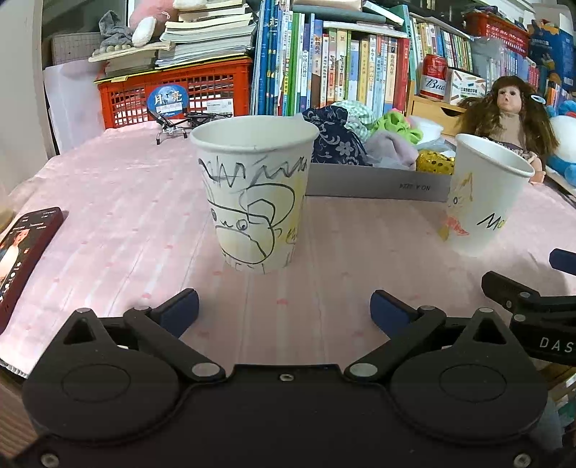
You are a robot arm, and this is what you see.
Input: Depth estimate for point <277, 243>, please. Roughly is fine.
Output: Roughly 17 centimetres
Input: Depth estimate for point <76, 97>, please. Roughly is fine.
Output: Roughly 41 centimetres
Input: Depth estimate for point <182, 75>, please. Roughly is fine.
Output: Roughly 48 centimetres
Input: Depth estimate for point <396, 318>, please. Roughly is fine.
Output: Roughly 11 centimetres
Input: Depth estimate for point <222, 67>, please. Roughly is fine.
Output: Roughly 48 centimetres
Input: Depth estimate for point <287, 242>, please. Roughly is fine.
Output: Roughly 17 centimetres
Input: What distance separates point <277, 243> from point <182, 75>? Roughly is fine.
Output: Roughly 51 centimetres
